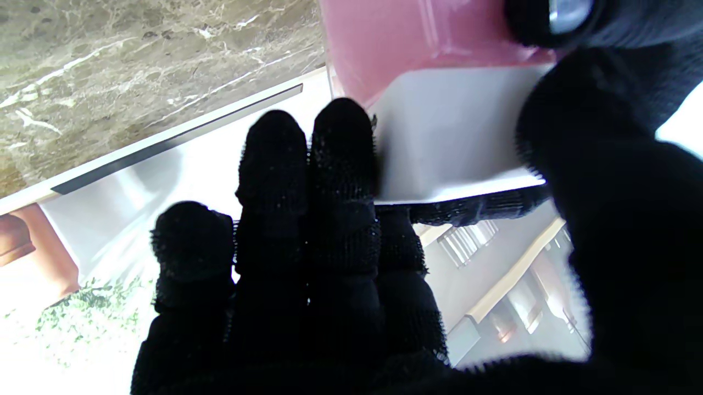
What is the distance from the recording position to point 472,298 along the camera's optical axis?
709mm

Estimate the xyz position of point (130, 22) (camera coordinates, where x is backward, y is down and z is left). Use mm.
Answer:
(-263, -154, 187)

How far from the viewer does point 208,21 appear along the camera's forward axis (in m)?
0.31

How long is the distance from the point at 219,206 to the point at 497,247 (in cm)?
67.2

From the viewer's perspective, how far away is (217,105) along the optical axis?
49.5 centimetres

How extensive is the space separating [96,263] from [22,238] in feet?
0.36

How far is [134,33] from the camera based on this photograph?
0.903 ft

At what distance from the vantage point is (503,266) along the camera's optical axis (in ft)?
2.50

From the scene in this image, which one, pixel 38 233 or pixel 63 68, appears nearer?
pixel 63 68

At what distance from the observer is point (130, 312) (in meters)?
0.50

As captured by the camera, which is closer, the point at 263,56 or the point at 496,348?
the point at 263,56

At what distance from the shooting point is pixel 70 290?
0.48 metres

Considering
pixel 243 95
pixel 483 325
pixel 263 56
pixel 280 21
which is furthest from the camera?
pixel 483 325

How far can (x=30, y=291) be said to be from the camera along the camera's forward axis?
45.7 centimetres

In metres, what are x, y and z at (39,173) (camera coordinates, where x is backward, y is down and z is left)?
(-0.399, -0.031, 0.409)

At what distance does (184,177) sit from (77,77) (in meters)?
0.30

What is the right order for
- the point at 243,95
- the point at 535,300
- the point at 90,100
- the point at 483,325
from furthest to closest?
the point at 535,300 → the point at 483,325 → the point at 243,95 → the point at 90,100

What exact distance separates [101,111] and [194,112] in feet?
0.46

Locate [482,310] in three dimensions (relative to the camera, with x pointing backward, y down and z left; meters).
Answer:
(-0.713, 0.272, -0.336)

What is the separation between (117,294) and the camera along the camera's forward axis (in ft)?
1.64

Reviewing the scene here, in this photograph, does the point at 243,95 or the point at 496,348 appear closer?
the point at 243,95

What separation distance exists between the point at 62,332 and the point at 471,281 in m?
0.79

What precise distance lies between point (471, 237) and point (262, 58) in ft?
2.02
